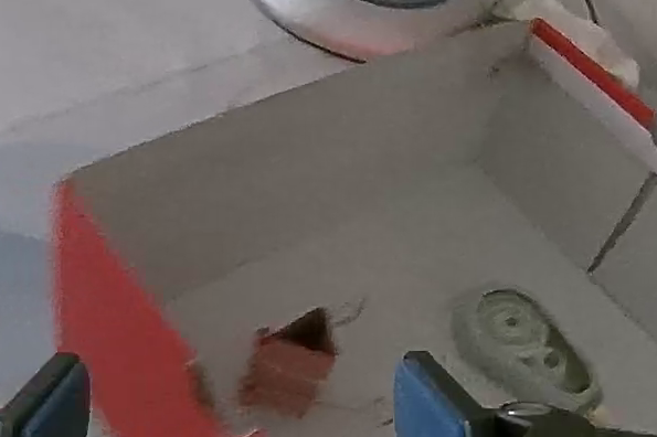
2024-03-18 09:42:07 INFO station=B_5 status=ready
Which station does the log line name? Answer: B_5
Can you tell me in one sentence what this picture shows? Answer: A gripper with blue-padded fingers is over an open box with a grey inside and red outside, which holds a small reddish-brown block and a grey-green oval object with a recessed top.
How far is the small red-brown block seen at (292, 354) from me, looking through this camera in cm? A rough figure will do. Leave out the unit. Answer: 30
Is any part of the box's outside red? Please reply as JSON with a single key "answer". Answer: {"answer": "yes"}
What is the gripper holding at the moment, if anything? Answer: Nothing, it looks empty
Would the small red-brown block seen at (292, 354) make it through a 1.2 cm-wide passage? Answer: nope
